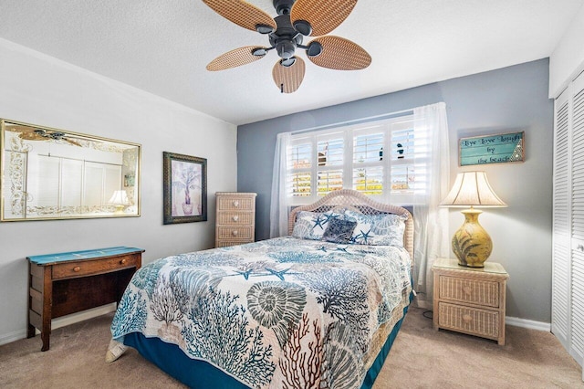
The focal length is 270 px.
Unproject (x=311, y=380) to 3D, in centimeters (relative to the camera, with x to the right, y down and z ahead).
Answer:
(9, 82, 120)

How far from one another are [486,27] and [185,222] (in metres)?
3.79

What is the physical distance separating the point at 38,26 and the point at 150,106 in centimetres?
130

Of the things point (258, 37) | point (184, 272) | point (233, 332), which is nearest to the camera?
point (233, 332)

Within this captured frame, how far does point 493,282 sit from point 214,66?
9.25ft

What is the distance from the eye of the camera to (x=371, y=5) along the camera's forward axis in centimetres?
183

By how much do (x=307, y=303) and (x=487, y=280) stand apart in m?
1.83

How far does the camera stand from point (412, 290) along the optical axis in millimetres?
2746

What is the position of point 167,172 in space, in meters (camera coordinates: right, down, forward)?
(-1.61, -0.29, 3.52)

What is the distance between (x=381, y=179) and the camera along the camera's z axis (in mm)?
3363

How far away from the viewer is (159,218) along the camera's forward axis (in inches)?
136

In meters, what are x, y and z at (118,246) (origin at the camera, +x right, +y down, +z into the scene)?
(-1.93, 0.57, 3.02)

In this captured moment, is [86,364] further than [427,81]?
No

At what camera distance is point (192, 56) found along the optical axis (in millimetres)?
2482

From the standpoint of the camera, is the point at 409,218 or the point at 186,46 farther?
the point at 409,218

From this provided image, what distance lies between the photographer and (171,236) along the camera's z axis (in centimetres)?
359

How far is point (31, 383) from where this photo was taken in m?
1.76

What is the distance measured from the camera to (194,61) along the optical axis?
8.46 ft

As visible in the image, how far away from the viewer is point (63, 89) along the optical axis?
2.63 m

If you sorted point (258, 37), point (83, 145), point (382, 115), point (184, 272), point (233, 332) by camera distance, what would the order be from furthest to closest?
point (382, 115), point (83, 145), point (258, 37), point (184, 272), point (233, 332)

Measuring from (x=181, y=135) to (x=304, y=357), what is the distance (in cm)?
335

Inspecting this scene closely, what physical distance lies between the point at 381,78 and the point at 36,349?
3977 mm
